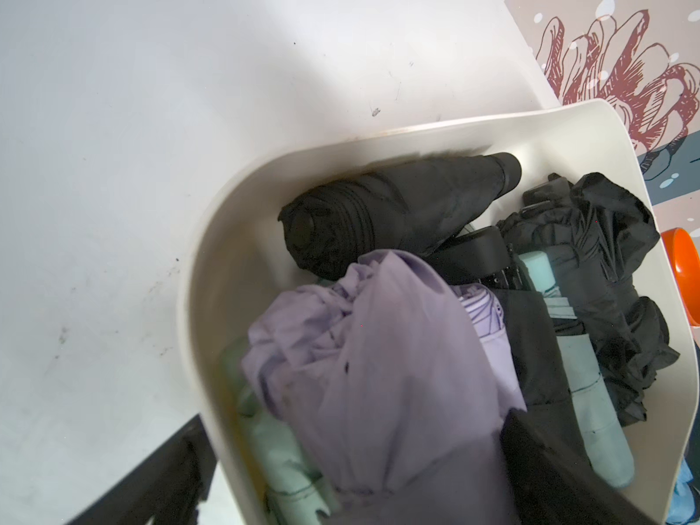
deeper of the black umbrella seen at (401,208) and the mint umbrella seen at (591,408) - The mint umbrella.
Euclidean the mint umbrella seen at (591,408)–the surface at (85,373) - 28.0cm.
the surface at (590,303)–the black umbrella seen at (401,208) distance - 18.4cm.
